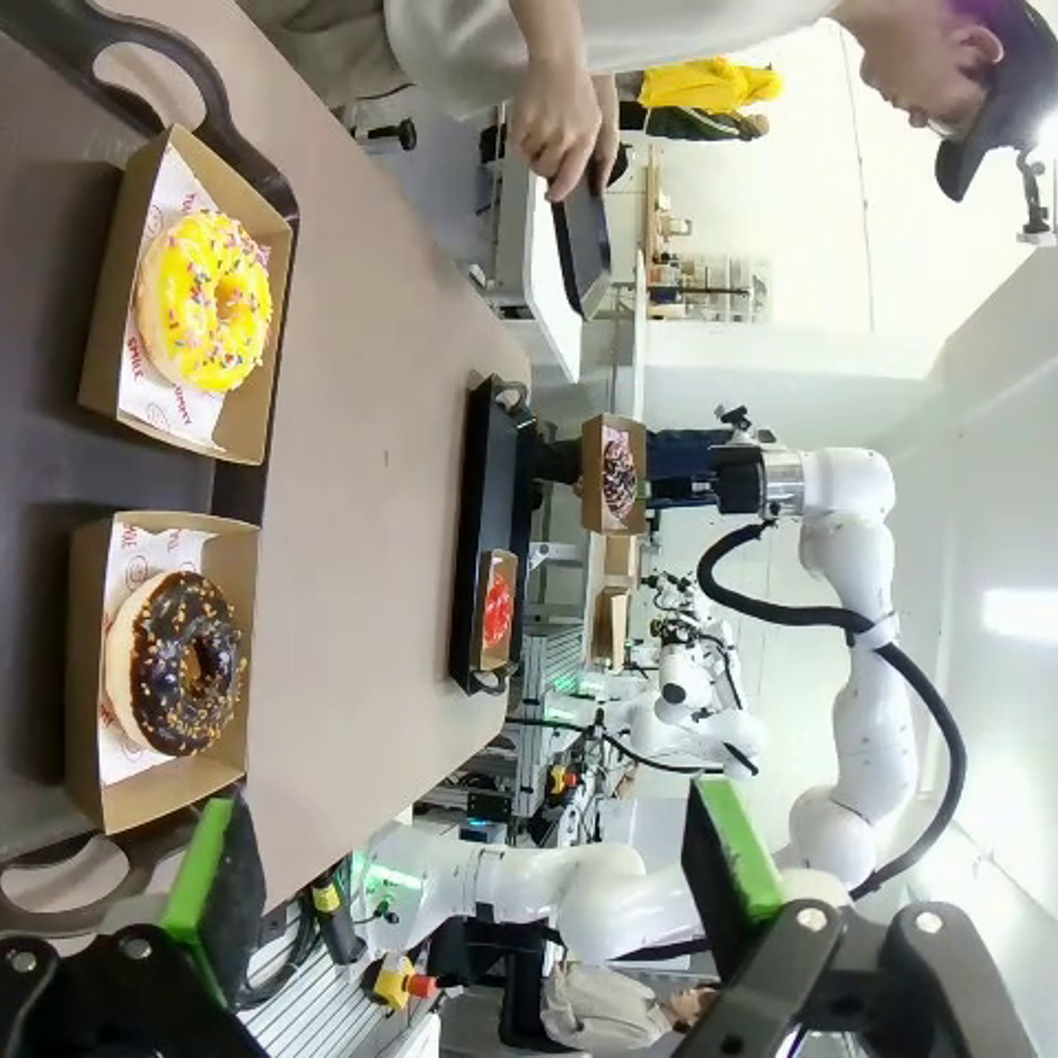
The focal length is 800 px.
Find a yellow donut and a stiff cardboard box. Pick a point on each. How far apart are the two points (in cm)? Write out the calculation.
Yellow donut: at (203, 307), depth ≈ 36.0 cm
Stiff cardboard box: at (600, 519), depth ≈ 95.3 cm
Offset in the image plane ≈ 28.4 cm
Depth offset = 95.3 - 36.0 = 59.3 cm
Distance = √(offset in the image plane² + depth offset²) = √(28.4² + 59.3²) = 65.7 cm
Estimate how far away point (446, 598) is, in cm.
93.5
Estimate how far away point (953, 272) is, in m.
3.962
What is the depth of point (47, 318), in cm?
30.7
